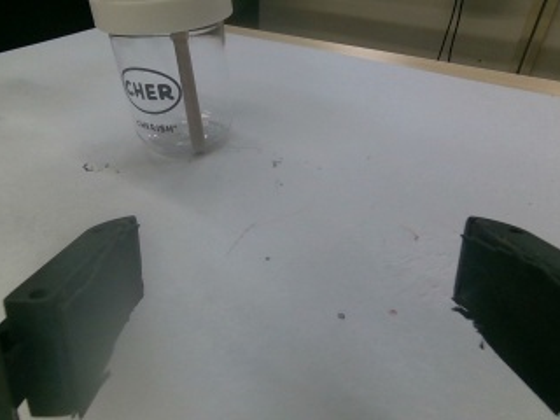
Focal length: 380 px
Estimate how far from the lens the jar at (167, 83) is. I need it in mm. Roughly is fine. 224
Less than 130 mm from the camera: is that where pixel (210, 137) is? No
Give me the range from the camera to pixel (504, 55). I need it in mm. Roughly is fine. 1292
